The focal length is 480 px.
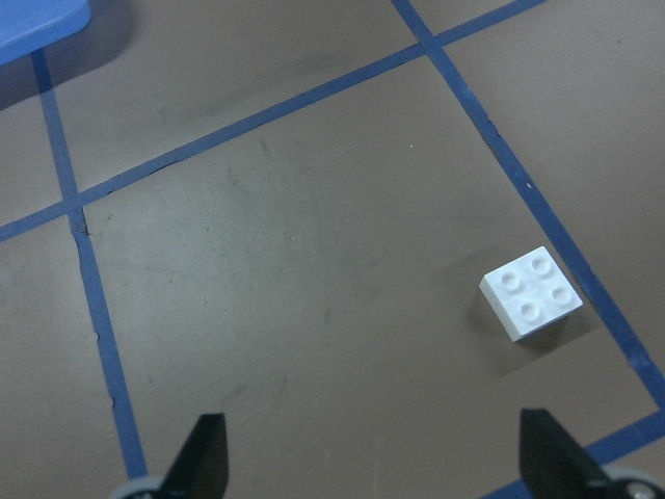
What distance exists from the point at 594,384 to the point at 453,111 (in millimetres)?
162

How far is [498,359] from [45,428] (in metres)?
0.232

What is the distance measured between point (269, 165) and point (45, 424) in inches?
7.19

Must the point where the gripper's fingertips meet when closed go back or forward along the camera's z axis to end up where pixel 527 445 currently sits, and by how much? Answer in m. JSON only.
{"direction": "back", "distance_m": 0.019}

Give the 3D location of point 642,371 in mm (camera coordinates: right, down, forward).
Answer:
(142, 56, 221)

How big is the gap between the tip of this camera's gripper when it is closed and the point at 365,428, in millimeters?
74

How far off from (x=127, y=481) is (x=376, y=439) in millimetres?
123

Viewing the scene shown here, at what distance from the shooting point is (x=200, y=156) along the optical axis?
29.3 centimetres

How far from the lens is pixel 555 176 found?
0.259 meters

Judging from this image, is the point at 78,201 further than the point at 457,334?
Yes

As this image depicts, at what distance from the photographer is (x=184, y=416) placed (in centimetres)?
24.1

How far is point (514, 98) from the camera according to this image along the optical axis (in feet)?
0.914

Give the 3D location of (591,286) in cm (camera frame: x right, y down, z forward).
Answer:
(12.6, 1.8, 23.7)

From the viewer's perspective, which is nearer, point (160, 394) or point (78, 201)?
point (160, 394)

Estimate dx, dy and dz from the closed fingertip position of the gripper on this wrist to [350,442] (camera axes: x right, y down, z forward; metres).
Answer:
(-0.004, 0.033, 0.067)

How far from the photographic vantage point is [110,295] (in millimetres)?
269

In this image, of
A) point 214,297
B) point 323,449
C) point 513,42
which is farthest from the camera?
point 513,42

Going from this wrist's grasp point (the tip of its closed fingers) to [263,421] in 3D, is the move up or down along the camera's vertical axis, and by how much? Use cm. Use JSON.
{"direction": "down", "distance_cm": 2.6}

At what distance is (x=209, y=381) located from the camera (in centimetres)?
24.6

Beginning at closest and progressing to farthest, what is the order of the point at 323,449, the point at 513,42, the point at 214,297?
1. the point at 323,449
2. the point at 214,297
3. the point at 513,42

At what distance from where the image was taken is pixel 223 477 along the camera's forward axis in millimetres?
143

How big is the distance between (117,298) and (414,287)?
16.2cm

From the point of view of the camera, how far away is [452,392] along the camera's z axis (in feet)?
0.751

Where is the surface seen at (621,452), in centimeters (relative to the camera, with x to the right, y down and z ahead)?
(12.6, 8.9, 21.1)

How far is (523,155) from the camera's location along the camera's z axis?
26.6 centimetres

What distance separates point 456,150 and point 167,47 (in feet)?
0.675

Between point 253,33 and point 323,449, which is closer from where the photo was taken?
point 323,449
